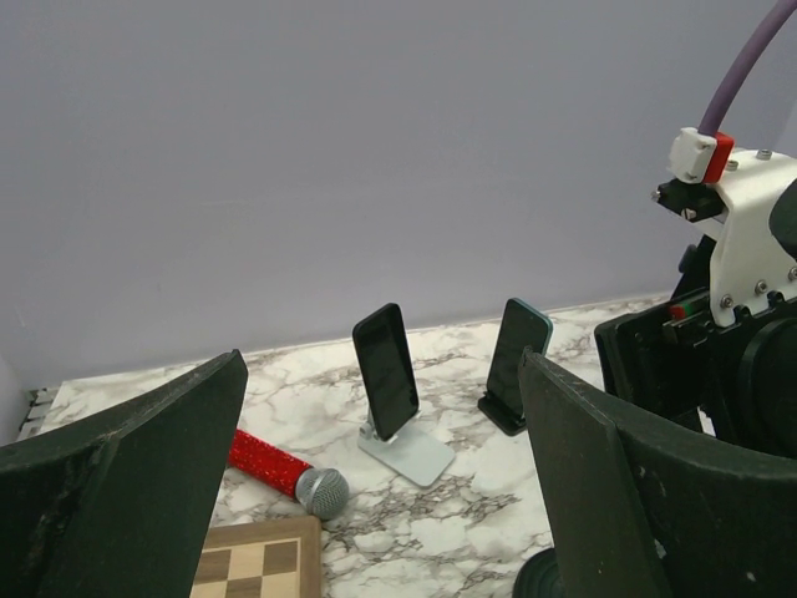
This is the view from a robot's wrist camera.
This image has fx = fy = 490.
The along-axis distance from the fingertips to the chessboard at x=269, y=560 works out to 2.6 cm.
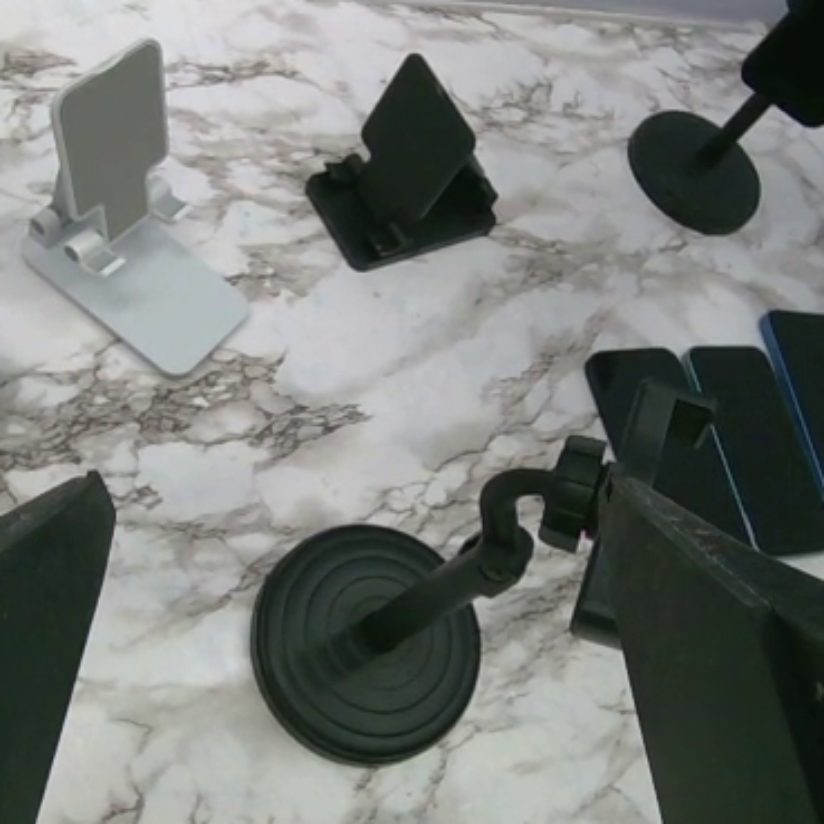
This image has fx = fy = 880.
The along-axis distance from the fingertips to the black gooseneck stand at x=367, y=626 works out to 9.3 cm.
